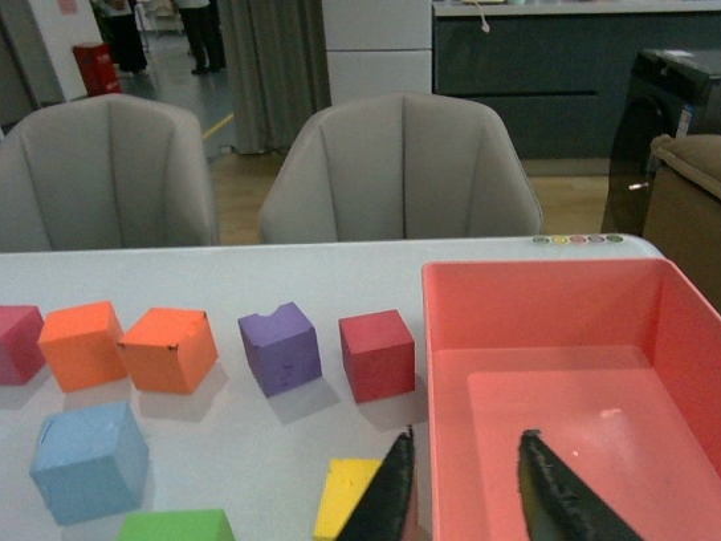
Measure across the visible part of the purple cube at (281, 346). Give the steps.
Physical size ≈ 7.5 cm
Edge pixels: (271, 314), (294, 386)
Size in pixels = √((294 − 271)² + (386 − 314)²) = 76 px
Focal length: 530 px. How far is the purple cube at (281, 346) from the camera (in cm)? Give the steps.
Depth = focal length × physical size / size in pixels = 530 × 7.5 / 76 = 52.3 cm
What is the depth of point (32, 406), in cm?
51.8
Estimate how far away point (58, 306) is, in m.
0.675
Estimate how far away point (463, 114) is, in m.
0.940
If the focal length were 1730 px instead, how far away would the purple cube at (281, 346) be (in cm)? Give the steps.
Depth = focal length × physical size / size in pixels = 1730 × 7.5 / 76 = 170.7 cm
